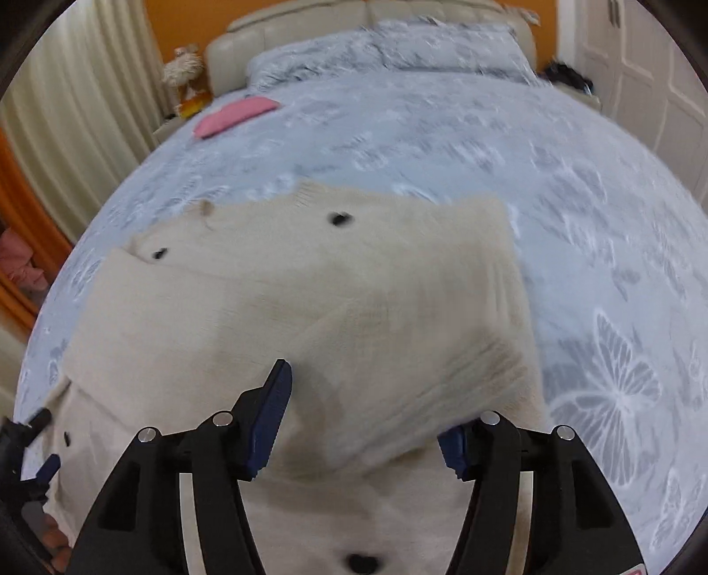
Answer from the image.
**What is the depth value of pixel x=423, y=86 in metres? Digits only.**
0.582

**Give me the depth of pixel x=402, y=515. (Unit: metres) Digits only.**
0.108

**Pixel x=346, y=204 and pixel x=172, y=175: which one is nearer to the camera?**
pixel x=346, y=204

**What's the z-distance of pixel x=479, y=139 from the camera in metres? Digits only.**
0.345

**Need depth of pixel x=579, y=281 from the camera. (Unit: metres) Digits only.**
0.183

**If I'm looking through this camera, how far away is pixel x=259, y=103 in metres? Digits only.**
0.581

